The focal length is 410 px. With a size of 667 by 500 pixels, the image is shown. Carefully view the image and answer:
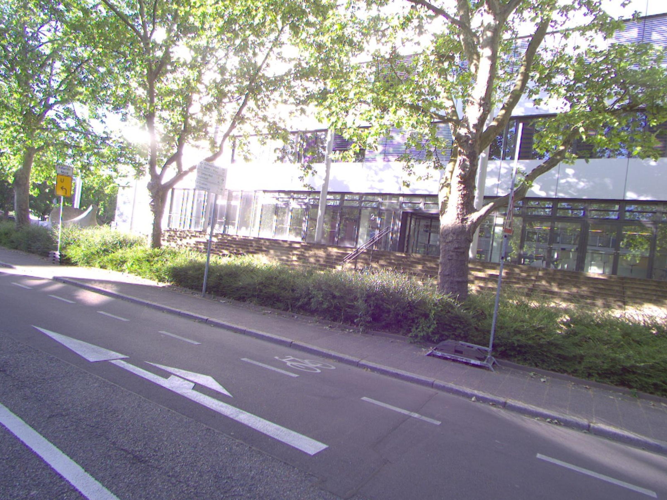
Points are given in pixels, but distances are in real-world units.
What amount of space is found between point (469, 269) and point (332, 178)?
17.0 metres

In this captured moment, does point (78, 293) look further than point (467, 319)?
Yes

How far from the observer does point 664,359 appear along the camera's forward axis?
21.9ft

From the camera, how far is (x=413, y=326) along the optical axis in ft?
27.8

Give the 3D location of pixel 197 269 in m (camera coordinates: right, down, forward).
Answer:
(-4.08, 0.58, 12.27)

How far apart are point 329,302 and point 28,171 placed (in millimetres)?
17703

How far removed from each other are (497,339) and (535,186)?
3.29 meters

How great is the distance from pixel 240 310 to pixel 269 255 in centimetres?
961

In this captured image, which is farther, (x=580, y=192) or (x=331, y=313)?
(x=580, y=192)

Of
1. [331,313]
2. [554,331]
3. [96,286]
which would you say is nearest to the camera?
[554,331]

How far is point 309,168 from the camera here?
508 inches

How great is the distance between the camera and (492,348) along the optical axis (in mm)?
7153

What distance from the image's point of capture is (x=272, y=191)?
27.4 metres

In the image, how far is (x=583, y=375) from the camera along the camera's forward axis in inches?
271

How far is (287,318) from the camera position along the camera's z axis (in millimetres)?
9618

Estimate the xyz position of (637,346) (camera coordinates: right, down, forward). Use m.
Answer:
(5.40, 1.65, 7.36)

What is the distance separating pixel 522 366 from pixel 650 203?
14.4 metres

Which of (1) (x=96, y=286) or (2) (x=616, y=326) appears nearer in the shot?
(2) (x=616, y=326)

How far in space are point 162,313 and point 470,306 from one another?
665cm

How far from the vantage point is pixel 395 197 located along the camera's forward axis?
23329 mm

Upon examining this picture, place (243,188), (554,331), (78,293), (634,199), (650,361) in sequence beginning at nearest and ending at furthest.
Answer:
(650,361)
(554,331)
(78,293)
(634,199)
(243,188)

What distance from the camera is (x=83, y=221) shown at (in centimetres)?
1790

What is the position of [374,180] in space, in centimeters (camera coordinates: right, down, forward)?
(233, -377, 2344)
